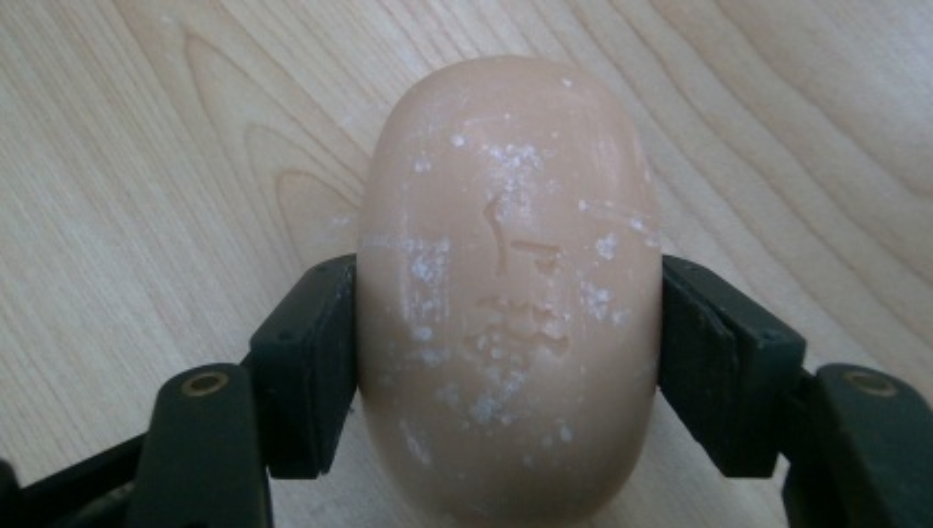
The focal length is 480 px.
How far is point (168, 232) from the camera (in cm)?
11.7
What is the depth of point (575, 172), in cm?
7.2
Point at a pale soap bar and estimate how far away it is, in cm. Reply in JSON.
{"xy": [509, 254], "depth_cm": 7.0}
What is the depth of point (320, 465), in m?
0.068
